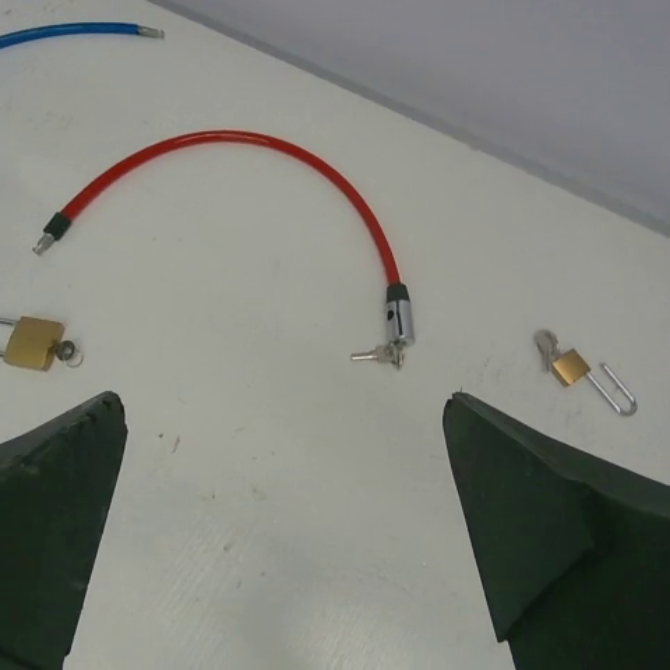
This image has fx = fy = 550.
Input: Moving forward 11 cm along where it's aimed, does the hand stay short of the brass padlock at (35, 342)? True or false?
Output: true
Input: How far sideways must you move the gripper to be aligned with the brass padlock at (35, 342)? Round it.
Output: Estimate: 9 in left.
